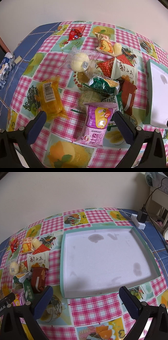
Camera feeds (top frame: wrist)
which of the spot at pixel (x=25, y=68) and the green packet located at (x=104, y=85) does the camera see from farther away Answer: the spot at pixel (x=25, y=68)
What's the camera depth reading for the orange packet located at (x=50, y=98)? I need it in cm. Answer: 15.1 cm
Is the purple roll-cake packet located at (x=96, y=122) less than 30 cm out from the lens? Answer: yep
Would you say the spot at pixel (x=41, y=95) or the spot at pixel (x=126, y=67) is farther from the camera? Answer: the spot at pixel (x=126, y=67)
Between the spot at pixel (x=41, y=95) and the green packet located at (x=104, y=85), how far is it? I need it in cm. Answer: 13.2 cm
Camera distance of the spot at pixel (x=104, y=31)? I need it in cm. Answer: 30.4 cm
